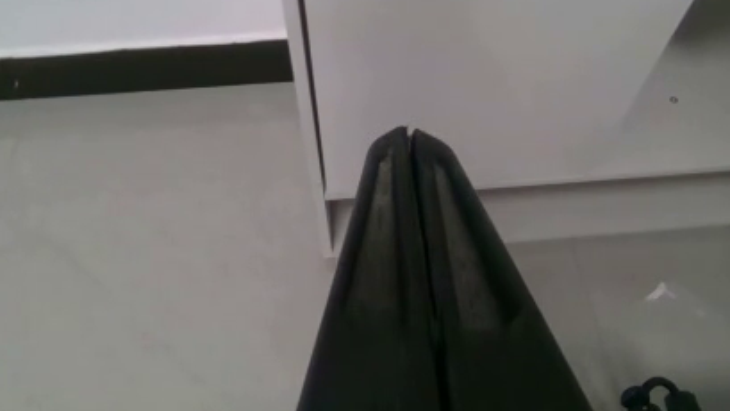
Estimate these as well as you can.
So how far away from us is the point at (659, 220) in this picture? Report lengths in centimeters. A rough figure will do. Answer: 61
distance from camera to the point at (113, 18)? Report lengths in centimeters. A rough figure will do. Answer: 60
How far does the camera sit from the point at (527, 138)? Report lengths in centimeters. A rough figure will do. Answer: 44
